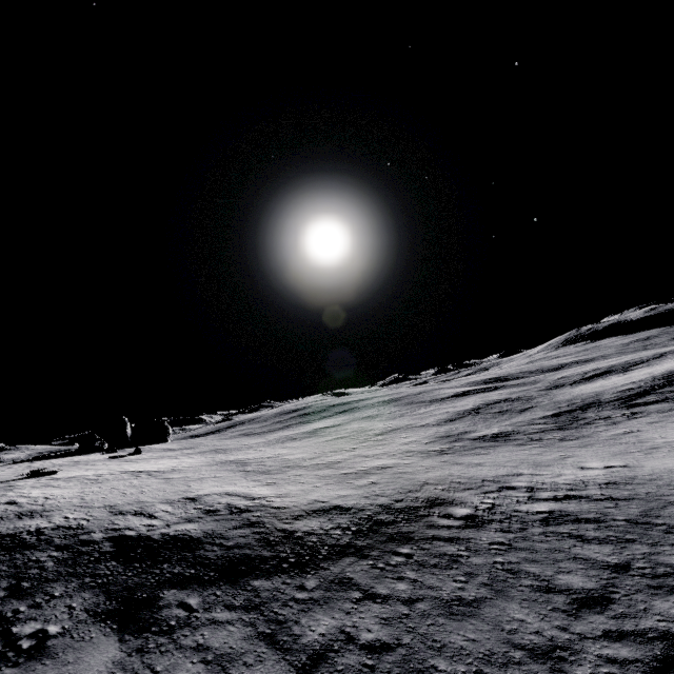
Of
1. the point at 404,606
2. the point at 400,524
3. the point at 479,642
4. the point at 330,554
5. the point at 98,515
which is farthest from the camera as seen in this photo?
the point at 98,515

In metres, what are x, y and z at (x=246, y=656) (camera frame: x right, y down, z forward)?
(-2.68, 9.52, 10.04)

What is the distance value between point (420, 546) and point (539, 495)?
7.12 meters

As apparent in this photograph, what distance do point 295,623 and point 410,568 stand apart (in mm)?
4668

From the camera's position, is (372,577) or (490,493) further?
(490,493)

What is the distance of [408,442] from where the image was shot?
113 feet

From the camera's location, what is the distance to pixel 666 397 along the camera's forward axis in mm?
30234

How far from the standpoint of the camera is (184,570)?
14898mm

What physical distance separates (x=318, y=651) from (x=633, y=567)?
10.2 m

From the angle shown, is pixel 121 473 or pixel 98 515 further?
pixel 121 473

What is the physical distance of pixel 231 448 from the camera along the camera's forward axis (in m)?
58.0

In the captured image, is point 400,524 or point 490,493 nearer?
point 400,524

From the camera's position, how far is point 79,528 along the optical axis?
62.8 feet

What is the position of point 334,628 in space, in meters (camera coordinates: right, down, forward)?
(-0.08, 9.20, 10.65)

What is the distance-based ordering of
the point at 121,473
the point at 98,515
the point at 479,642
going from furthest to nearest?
1. the point at 121,473
2. the point at 98,515
3. the point at 479,642

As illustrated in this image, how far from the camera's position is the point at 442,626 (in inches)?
392

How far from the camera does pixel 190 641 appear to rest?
1084 centimetres

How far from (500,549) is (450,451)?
50.5 ft

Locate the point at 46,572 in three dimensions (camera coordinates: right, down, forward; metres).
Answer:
(-12.99, 10.54, 15.09)

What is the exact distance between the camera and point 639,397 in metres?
32.3

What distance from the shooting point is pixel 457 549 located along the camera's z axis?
539 inches

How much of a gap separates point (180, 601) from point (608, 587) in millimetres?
14668

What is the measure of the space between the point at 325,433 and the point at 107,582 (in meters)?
43.0
